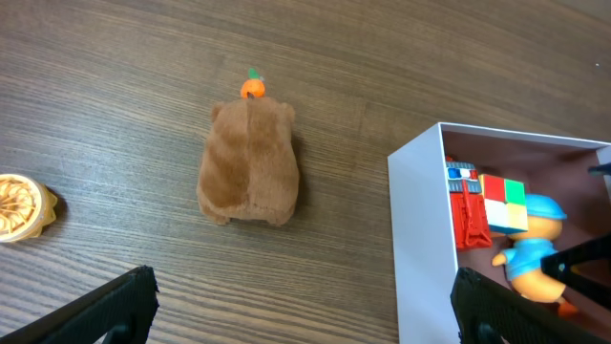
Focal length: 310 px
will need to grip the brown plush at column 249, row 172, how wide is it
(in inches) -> 2.7
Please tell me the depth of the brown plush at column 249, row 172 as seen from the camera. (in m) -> 0.216
